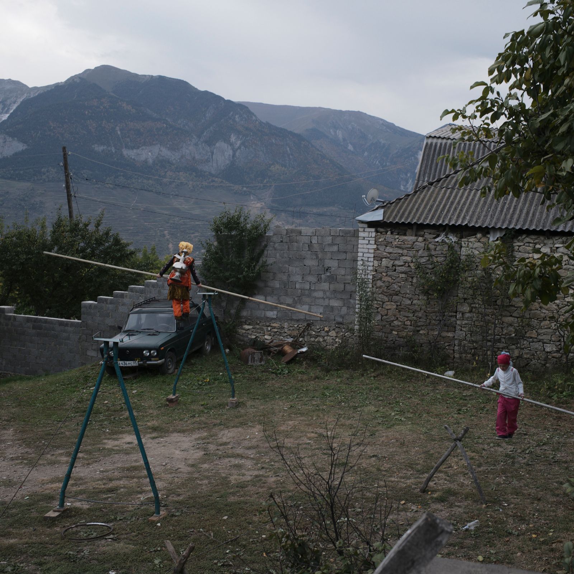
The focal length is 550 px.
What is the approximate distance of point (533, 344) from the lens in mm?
12602

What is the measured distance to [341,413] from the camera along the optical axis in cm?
1034

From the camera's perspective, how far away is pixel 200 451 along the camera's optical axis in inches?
341

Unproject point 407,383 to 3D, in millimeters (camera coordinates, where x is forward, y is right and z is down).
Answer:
(12391, 2721, 2171)

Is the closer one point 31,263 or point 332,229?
point 332,229

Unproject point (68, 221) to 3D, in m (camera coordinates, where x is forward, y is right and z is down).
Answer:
(22.62, -8.99, -2.69)

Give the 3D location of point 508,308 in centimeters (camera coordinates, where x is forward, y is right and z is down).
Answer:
(1275, 513, 50)

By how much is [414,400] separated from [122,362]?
19.0 feet

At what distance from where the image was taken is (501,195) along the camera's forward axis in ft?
16.8

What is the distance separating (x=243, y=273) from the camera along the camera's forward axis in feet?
48.6

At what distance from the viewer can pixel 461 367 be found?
13016 millimetres

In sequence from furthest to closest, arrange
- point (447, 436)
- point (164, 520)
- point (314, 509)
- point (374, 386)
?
point (374, 386), point (447, 436), point (164, 520), point (314, 509)

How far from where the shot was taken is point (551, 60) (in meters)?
4.90

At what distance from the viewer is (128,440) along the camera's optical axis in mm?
9391

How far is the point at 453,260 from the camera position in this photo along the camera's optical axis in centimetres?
1300

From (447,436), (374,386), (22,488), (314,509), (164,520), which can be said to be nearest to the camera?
(314,509)

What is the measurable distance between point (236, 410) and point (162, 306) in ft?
15.7

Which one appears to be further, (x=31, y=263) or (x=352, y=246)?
(x=31, y=263)

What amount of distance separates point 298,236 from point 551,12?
10.2m

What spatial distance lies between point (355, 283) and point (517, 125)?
8722 mm

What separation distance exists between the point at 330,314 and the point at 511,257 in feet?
15.2

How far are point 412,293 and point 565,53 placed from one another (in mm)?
9332

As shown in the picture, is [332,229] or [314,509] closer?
[314,509]
